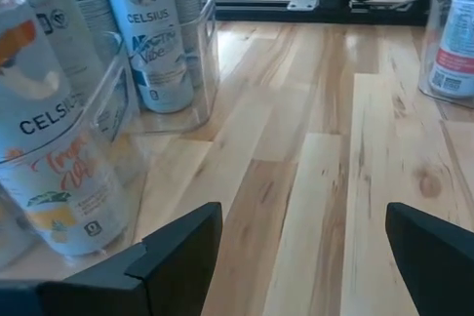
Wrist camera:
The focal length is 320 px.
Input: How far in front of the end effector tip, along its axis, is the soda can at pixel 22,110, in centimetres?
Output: 4.8 centimetres.
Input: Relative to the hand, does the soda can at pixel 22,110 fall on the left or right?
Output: Left.
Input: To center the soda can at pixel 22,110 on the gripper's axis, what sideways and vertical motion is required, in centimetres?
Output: Left by 13.0 centimetres and up by 2.9 centimetres.
